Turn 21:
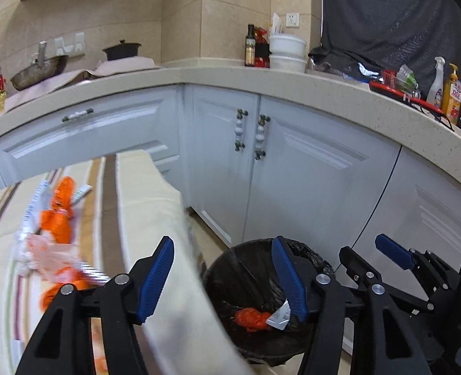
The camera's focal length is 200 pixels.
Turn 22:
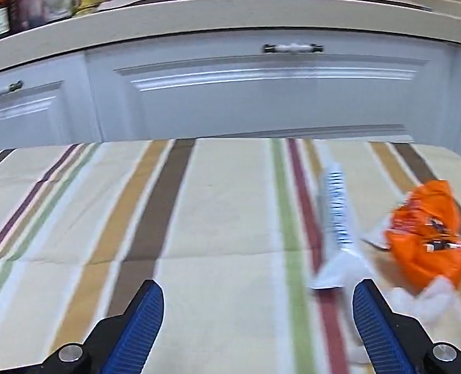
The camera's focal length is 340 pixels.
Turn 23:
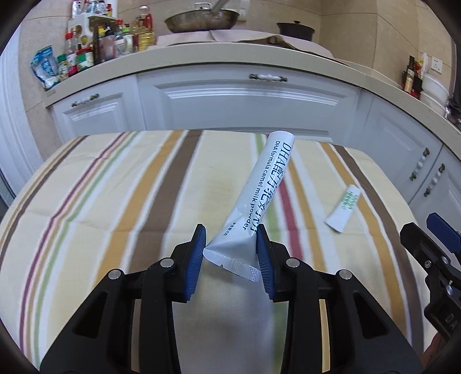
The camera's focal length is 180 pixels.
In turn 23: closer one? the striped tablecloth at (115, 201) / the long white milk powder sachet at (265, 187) Going with the long white milk powder sachet.
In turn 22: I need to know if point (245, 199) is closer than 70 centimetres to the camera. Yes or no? Yes.
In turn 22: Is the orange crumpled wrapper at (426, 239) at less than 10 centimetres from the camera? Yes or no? No.
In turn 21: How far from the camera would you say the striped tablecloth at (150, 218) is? The camera is 23.4 centimetres from the striped tablecloth at (150, 218).
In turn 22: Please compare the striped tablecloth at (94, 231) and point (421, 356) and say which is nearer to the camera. Point (421, 356), I think.
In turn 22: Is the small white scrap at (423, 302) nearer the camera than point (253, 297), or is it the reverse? Closer: the small white scrap at (423, 302)
